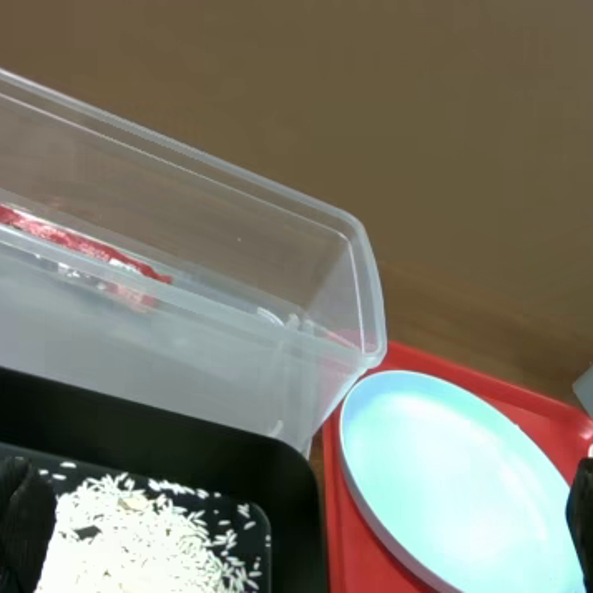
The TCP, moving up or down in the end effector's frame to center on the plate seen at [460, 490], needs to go 210 mm down.
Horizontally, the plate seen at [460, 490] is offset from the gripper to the right.
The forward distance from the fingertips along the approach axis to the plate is 201 mm.
